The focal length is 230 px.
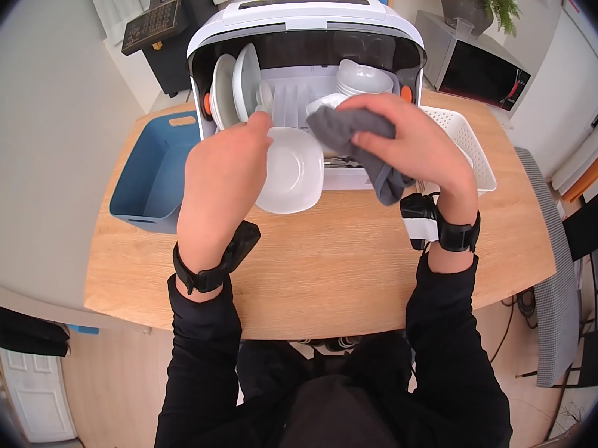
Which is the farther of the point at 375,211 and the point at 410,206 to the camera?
the point at 375,211

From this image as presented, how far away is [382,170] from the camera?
0.742 feet

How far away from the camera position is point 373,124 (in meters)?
0.208

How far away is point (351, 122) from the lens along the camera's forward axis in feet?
0.684

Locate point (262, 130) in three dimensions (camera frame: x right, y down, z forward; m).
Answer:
(-0.033, -0.084, 0.193)

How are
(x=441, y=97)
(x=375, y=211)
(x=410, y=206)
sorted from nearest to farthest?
(x=410, y=206), (x=375, y=211), (x=441, y=97)

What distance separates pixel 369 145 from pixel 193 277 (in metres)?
0.210

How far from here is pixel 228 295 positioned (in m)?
0.268

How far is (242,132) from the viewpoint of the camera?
0.591 ft

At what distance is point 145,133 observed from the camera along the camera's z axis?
392 millimetres

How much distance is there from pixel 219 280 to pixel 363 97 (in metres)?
0.228

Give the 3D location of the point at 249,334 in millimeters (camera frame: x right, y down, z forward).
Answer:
(-77, 174, 326)

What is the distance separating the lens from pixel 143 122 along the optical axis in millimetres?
574

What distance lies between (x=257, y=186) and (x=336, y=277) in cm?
21.2

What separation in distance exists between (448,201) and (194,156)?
9.37 inches

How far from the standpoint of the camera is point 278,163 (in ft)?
0.874

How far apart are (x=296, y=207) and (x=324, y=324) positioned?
18.2cm

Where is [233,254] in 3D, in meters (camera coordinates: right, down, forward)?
(-0.069, 0.032, 0.233)

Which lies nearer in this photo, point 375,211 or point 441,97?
point 375,211

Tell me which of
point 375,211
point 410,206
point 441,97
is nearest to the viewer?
point 410,206

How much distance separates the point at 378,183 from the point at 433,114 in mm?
306

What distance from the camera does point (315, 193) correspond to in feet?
0.924
